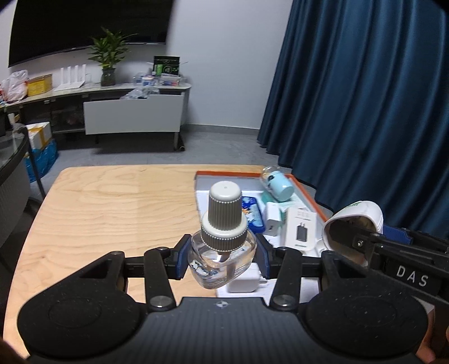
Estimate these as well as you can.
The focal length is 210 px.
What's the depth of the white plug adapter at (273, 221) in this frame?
about 356 millimeters

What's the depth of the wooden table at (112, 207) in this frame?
about 361 millimeters

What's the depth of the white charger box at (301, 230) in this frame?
about 340 millimeters

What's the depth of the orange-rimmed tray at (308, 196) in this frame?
about 425 millimeters

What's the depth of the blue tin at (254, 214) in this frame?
about 366 millimeters

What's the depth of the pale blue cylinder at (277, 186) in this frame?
about 400 millimeters

